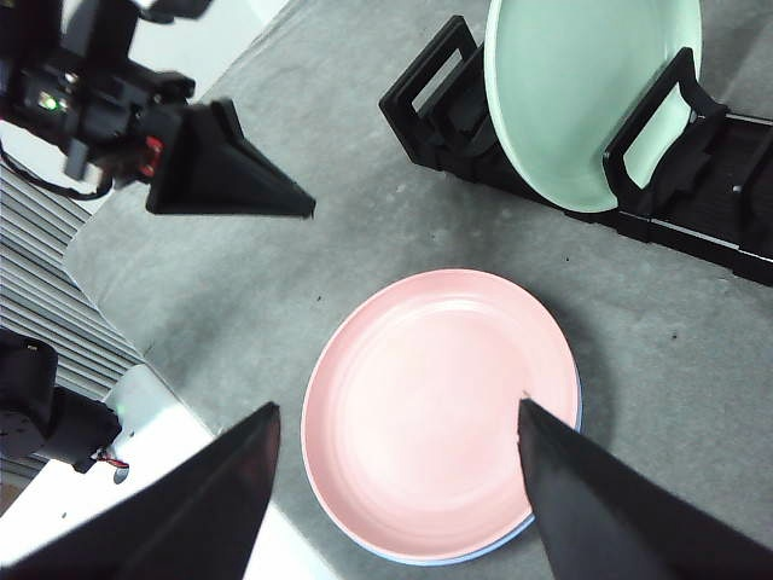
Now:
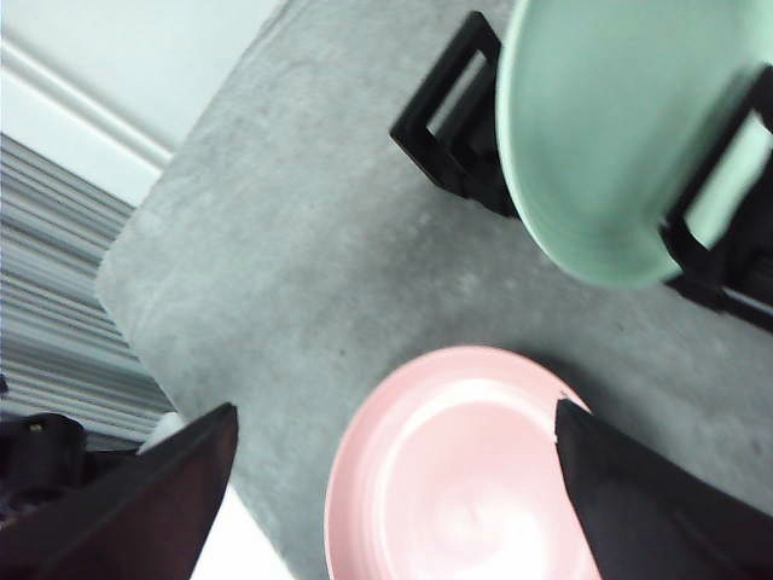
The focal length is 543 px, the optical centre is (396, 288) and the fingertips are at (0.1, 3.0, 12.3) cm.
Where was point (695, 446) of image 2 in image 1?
[626, 339]
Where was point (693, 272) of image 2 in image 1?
[629, 205]
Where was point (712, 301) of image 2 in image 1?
[641, 235]
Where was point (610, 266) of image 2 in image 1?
[567, 198]
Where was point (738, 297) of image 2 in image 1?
[663, 224]
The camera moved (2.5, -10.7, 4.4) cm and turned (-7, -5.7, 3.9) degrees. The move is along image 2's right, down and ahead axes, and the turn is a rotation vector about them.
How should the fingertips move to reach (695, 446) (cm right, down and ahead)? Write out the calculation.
Match in image 1: (626, 339)
Lens distortion: small
Without the rotation = (626, 339) rotated by (7, 5.7, -3.9) degrees = (693, 255)
Disparity in y = 255 - 446 = -191 px
Pixels from centre = 255 - 288 = -33 px
Depth = (focal length * move down - pixels from centre * move ahead) / disparity = (543 * (-10.7) - (-33) * 4.4) / (-191) = (-5810.1 - (-145.2)) / (-191) = -5664.9 / (-191) = 29.7 cm
Right of the camera = (x - centre x) * depth / focal length = (695 - 396) * 29.7 / 543 = 16.4 cm
Down from the camera = (y - centre y) * depth / focal length = (446 - 288) * 29.7 / 543 = 8.6 cm
Offset = (right, down, depth) - fingertips = (16.4, 8.6, 29.7) - (0.1, 3.0, 12.3) = (16.3, 5.6, 17.4) cm
Would the fingertips close on that exact spot? no
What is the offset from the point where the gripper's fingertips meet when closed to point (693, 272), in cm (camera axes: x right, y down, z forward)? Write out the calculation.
Match in image 1: (629, 205)
Lens distortion: small
Without the rotation = (629, 205) rotated by (7, 5.7, -3.9) degrees = (695, 110)
Disparity in y = 110 - 272 = -162 px
Pixels from centre = 110 - 288 = -178 px
Depth = (focal length * move down - pixels from centre * move ahead) / disparity = (543 * (-10.7) - (-178) * 4.4) / (-162) = (-5810.1 - (-783.2)) / (-162) = -5026.9 / (-162) = 31.0 cm
Right of the camera ~ 16.8 cm
Down from the camera ~ -0.9 cm
Offset = (right, down, depth) - fingertips = (16.8, -0.9, 31.0) - (0.1, 3.0, 12.3) = (16.7, -3.9, 18.7) cm
Would the fingertips close on that exact spot? no
